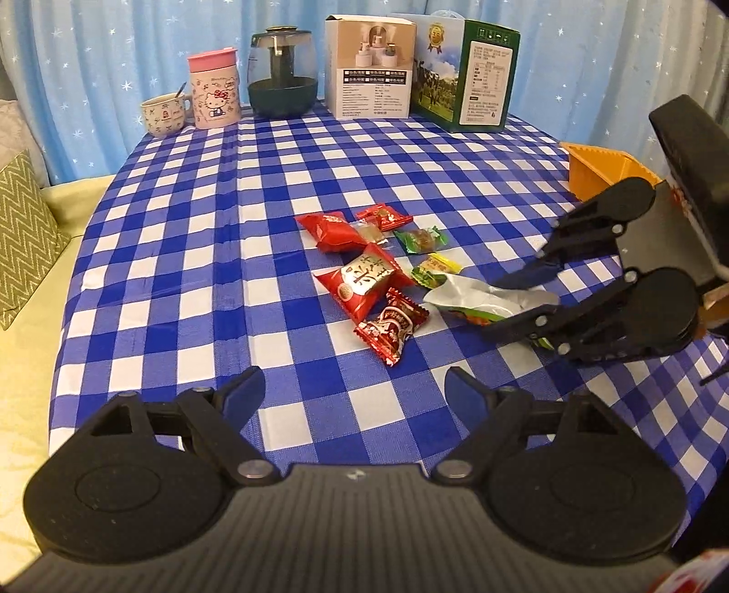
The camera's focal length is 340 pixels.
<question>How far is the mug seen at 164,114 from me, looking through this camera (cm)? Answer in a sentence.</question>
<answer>The mug seen at 164,114 lies at roughly 46.1cm from the camera.</answer>
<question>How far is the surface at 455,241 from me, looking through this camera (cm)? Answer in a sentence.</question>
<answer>The surface at 455,241 lies at roughly 30.9cm from the camera.</answer>
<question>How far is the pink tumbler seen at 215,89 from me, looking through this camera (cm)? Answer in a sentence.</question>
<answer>The pink tumbler seen at 215,89 lies at roughly 46.3cm from the camera.</answer>
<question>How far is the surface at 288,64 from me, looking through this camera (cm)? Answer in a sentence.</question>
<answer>The surface at 288,64 lies at roughly 48.7cm from the camera.</answer>
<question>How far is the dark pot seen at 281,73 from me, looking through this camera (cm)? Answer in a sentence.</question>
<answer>The dark pot seen at 281,73 lies at roughly 49.4cm from the camera.</answer>
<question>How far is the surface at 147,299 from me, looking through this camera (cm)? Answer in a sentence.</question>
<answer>The surface at 147,299 lies at roughly 24.2cm from the camera.</answer>
